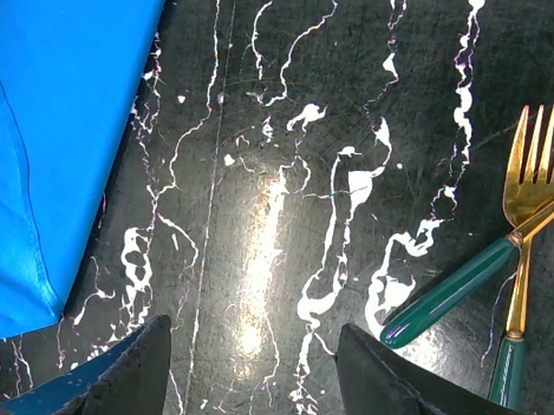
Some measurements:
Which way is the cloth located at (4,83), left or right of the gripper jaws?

The answer is left.

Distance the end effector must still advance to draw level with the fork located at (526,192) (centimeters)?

Roughly 8.9 cm ahead of the tips.

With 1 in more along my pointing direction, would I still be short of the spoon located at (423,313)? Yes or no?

yes

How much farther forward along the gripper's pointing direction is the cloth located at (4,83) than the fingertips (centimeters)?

About 23.8 cm, forward only.

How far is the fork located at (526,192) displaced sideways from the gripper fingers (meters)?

For the fork located at (526,192): 0.132 m to the right.

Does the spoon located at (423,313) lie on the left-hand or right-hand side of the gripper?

I'm going with right.

